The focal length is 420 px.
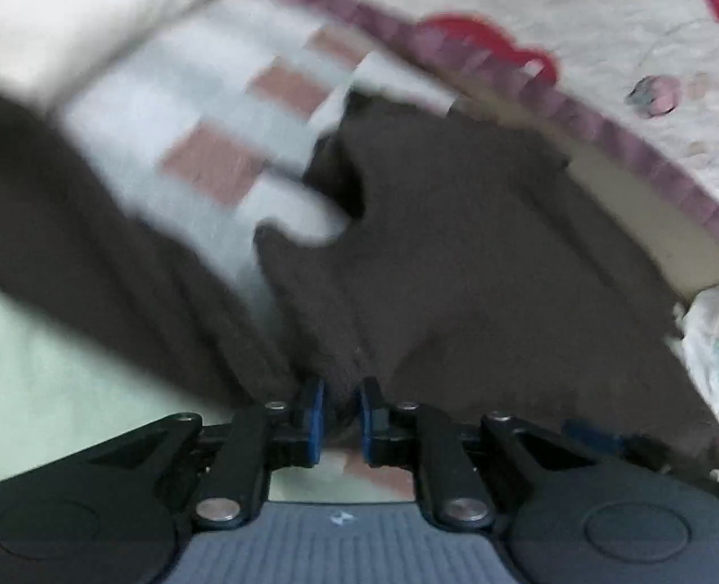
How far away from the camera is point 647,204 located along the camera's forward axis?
56.7 cm

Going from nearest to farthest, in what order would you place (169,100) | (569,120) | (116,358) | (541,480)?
(541,480)
(116,358)
(169,100)
(569,120)

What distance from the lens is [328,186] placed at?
316mm

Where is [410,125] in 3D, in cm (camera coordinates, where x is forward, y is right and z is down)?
(34.7, 4.5, -14.4)

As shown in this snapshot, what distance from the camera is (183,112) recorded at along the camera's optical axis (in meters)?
0.295

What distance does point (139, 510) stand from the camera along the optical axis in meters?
0.059

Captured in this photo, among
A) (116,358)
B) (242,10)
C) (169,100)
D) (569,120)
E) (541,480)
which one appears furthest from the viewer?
(569,120)

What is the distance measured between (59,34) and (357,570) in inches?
13.57

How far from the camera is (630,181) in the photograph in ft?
1.790

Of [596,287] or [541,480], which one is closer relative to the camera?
[541,480]

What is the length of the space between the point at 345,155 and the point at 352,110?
9.4 centimetres

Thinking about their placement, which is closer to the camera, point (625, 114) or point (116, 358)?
point (116, 358)

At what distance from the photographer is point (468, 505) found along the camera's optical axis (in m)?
0.066

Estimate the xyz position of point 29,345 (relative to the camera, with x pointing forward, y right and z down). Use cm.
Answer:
(16.6, -16.6, 2.6)

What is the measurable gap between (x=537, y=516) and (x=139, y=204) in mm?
270

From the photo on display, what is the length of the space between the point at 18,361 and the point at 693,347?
0.909 meters

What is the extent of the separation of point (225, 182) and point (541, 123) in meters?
0.452

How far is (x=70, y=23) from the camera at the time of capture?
211mm

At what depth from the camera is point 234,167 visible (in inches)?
11.56

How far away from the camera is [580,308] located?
1.359 ft

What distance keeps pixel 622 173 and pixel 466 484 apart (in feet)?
2.103

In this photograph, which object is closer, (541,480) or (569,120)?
(541,480)

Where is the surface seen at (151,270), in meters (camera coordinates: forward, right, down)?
(0.205, -0.109, -0.012)
